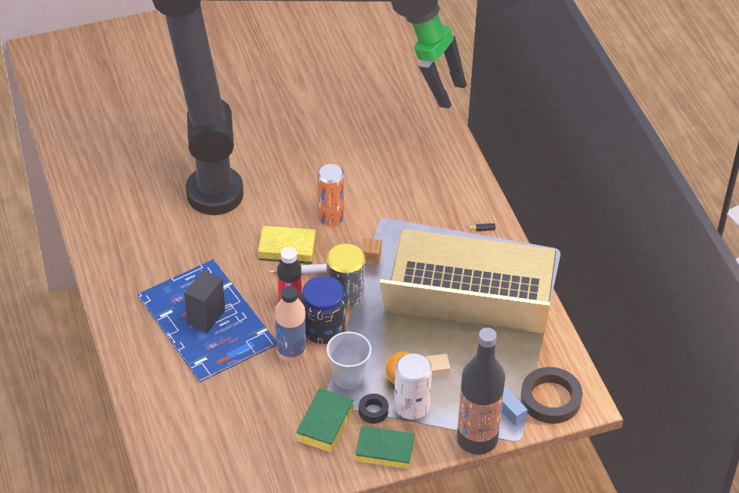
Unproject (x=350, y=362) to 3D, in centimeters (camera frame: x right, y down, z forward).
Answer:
(-3.6, 21.9, 333.3)

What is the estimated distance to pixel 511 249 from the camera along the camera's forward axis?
3528mm

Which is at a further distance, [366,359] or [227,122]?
[227,122]

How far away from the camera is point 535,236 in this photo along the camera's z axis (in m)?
4.346

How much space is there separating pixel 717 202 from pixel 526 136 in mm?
847

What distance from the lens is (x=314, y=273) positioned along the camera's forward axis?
137.29 inches

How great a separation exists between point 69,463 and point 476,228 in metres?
1.277

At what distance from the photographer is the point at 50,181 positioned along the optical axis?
11.988ft

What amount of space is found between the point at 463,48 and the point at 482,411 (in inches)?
90.57

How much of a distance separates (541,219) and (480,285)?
84.3cm

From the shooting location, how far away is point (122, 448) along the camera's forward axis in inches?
168.07

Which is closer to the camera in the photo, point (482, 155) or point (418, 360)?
point (418, 360)

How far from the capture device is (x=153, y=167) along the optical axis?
368.4cm

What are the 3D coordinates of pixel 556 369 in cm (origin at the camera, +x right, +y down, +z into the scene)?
(35.0, 23.0, 331.3)

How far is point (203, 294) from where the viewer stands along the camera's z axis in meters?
3.319

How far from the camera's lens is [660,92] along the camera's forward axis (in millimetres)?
5124

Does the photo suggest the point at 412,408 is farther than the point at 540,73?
No
